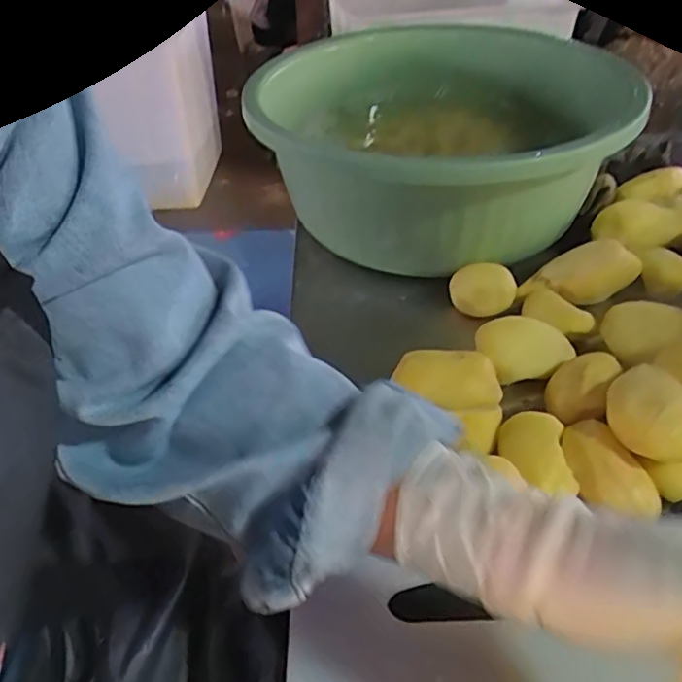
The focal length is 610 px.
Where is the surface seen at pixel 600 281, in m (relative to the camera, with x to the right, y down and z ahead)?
(0.277, -0.064, 0.649)

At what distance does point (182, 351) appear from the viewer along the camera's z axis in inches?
11.78

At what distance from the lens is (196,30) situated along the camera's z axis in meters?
2.15

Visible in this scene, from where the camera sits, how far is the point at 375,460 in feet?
0.90

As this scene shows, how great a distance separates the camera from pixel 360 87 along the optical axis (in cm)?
79.0

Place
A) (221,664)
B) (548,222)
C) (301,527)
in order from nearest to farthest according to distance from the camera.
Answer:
(301,527) < (221,664) < (548,222)

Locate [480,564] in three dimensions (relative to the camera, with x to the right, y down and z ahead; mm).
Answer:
(61, 97, 264)

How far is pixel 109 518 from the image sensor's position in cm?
43.6

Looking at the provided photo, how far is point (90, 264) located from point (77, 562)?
224 millimetres

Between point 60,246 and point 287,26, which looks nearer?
point 60,246

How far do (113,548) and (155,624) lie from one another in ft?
0.23

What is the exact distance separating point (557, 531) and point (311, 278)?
470 mm

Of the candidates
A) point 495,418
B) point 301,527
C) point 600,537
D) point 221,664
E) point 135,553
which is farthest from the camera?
point 495,418

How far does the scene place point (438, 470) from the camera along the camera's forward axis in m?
0.28

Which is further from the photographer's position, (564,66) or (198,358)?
(564,66)

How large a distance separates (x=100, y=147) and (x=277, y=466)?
161 millimetres

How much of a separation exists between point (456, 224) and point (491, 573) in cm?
40.1

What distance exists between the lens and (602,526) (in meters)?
0.24

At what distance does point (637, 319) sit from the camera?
54.8 cm

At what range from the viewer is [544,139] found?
2.320 feet

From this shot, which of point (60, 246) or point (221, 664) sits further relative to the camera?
point (221, 664)

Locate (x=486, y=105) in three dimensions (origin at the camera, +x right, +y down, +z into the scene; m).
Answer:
(0.193, -0.314, 0.810)

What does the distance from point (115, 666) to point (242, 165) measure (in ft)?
7.76
